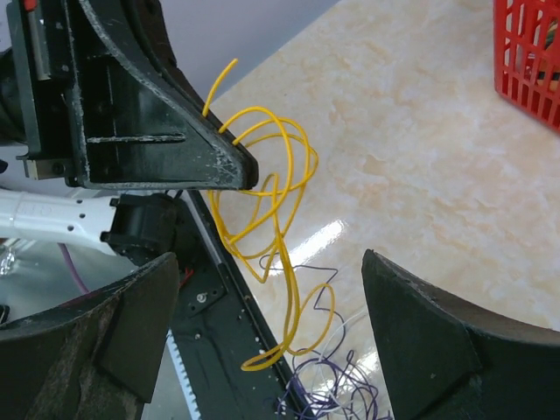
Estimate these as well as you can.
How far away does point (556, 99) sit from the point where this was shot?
35.6 cm
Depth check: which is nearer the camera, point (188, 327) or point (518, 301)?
point (518, 301)
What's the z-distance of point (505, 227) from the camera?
39.0 cm
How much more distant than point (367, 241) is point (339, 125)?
8.4 cm
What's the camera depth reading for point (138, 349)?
10.4 cm
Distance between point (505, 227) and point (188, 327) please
42.9 cm
